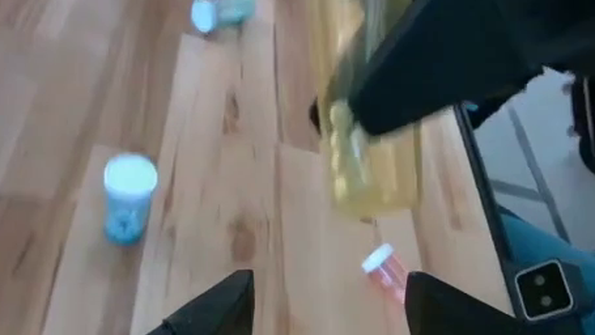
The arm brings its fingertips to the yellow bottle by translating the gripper 3 mm to the right, 69 mm up and 16 mm forward.
